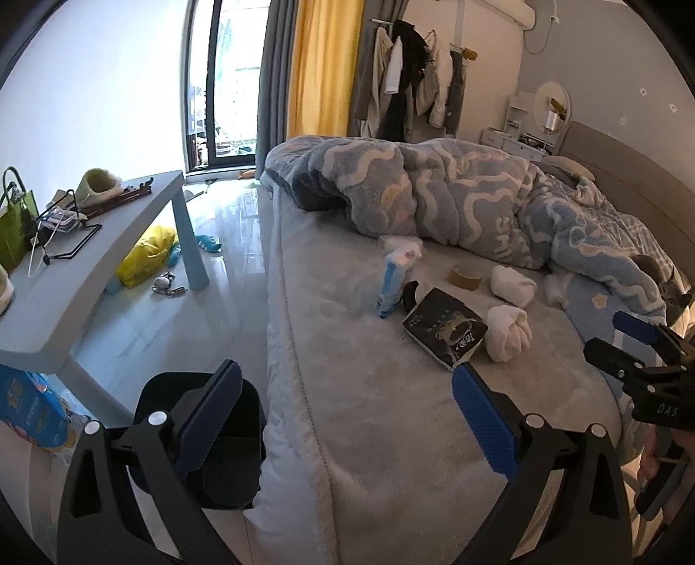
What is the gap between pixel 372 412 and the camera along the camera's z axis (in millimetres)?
201

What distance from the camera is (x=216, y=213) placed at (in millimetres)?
1424

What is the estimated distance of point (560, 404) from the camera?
0.204 meters

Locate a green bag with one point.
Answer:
[15, 230]

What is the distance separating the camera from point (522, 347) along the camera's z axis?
23.8 centimetres

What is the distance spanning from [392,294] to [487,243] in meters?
0.271

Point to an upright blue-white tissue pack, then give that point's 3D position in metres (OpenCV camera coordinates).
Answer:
(393, 278), at (0.046, -0.009, 0.250)

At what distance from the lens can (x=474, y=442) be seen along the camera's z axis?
0.178 m

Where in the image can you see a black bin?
(220, 441)

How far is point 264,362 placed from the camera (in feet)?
2.380

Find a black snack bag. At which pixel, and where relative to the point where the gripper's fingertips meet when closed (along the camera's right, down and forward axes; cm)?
[443, 328], offset (9.2, 0.3, 10.6)

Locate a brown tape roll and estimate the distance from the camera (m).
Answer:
(465, 274), 0.363 m

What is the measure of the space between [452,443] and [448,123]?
2.180 m

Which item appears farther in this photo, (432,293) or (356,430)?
(432,293)

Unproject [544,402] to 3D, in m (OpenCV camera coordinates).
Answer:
(0.214, 0.122, 0.208)

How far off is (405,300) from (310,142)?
832 millimetres

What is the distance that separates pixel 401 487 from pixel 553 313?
0.367 metres

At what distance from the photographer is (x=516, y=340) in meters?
0.229

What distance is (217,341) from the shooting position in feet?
2.490

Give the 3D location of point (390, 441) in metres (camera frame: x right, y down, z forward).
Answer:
(0.035, 0.119, 0.182)

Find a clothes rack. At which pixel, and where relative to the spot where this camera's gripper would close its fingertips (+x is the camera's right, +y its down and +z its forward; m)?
[413,78], offset (0.467, -1.474, 1.244)

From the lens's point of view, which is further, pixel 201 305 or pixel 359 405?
pixel 201 305

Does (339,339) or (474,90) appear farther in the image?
(474,90)
